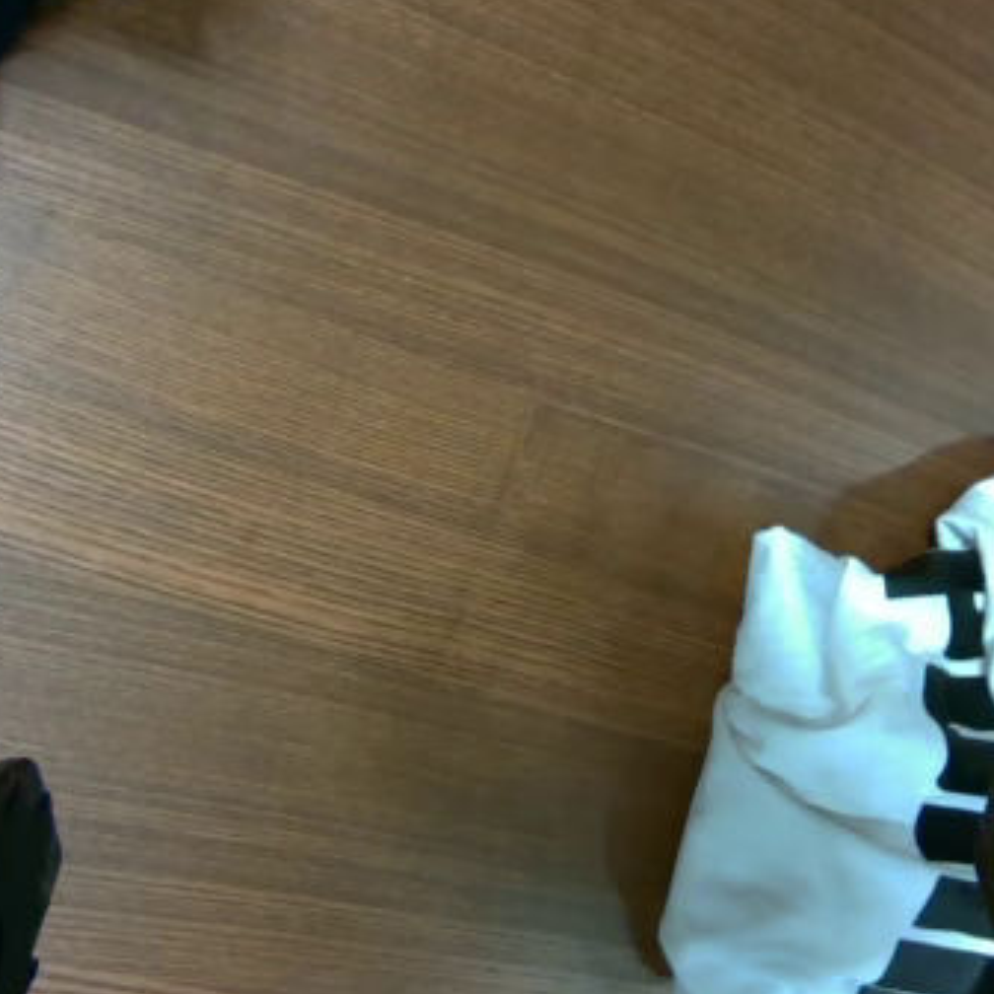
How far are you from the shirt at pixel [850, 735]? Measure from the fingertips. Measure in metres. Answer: The fingertips are 0.263 m from the shirt at pixel [850, 735].
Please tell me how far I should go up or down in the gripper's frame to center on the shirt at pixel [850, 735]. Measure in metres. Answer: For the arm to point straight at the shirt at pixel [850, 735], its up/down shift in the tool frame is 0.153 m down.
